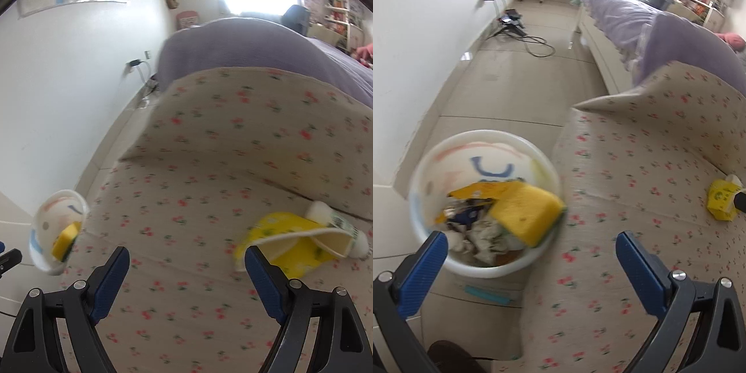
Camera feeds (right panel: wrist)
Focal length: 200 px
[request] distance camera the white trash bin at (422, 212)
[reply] The camera is 20.2cm from the white trash bin at (422, 212).
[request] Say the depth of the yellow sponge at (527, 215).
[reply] It's 20.4cm away.
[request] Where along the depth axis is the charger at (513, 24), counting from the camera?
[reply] The charger at (513, 24) sits about 95.5cm away.
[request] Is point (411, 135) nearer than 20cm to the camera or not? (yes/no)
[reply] No
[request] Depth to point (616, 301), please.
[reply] 18.6cm, roughly.
